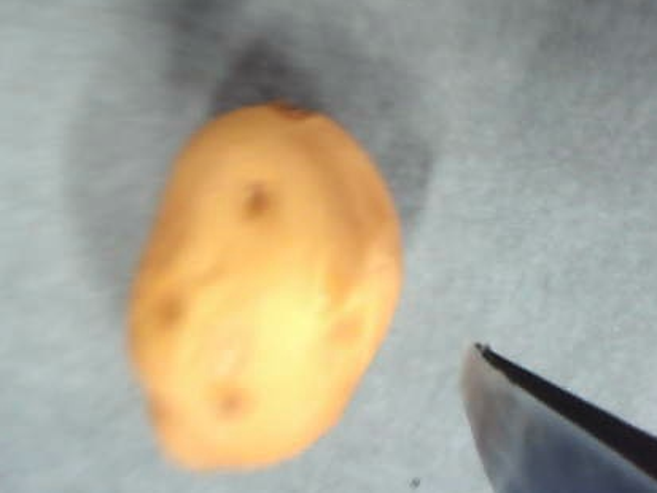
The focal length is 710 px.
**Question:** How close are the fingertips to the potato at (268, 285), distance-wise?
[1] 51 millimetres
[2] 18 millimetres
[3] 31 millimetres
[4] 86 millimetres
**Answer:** [3] 31 millimetres

